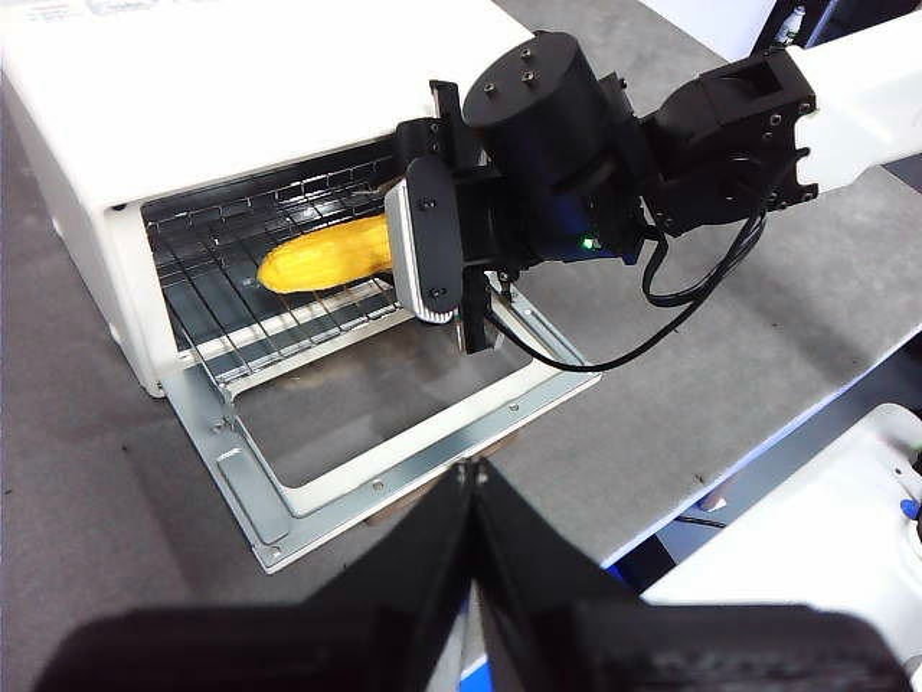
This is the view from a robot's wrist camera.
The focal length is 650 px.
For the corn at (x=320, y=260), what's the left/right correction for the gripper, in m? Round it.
0.10 left
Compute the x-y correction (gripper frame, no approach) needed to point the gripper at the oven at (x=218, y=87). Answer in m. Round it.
0.15 left, 0.08 up
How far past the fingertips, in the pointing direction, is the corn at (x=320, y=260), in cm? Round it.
32
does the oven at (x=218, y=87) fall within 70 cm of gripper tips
yes
